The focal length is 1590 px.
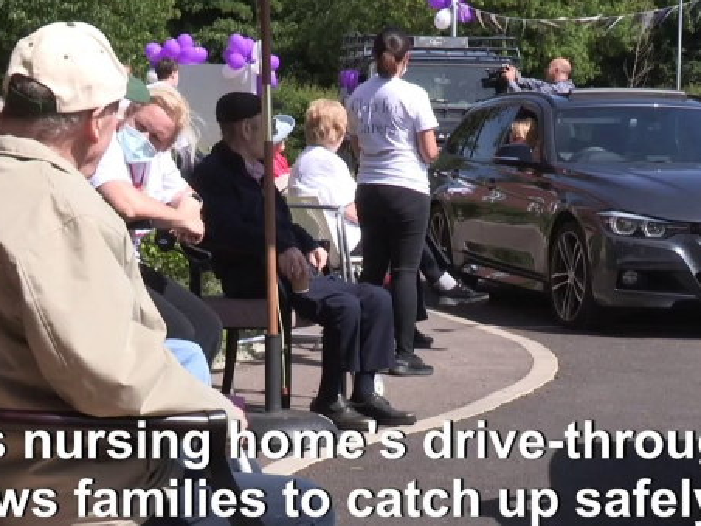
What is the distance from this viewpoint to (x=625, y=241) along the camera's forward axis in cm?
1038

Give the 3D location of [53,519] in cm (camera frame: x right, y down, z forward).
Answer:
(-58, 50, 313)

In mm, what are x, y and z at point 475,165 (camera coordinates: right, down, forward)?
(1015, -794, 12878)

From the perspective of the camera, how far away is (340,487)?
6.30 metres

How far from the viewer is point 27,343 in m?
3.04

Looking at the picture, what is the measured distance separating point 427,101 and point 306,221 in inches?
42.7

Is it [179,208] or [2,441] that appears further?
[179,208]

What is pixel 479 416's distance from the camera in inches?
304

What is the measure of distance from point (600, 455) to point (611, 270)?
147 inches

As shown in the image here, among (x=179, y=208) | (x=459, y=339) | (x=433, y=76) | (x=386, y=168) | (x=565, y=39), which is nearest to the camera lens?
(x=179, y=208)

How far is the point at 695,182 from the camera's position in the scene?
10.8m

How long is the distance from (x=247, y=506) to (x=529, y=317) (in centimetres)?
869

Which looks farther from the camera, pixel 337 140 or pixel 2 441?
pixel 337 140

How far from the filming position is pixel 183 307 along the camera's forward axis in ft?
21.0

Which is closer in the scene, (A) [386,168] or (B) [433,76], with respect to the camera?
(A) [386,168]

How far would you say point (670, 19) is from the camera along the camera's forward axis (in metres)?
75.5

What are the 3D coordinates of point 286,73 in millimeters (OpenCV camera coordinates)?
(-2643, -7777, 65343)

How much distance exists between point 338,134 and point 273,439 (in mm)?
3650

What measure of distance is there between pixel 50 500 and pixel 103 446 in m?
0.15

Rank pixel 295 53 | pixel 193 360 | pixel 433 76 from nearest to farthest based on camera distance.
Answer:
pixel 193 360 → pixel 433 76 → pixel 295 53

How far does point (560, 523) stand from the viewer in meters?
5.74

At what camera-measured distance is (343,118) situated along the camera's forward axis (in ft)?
31.1

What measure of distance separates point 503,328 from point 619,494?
202 inches
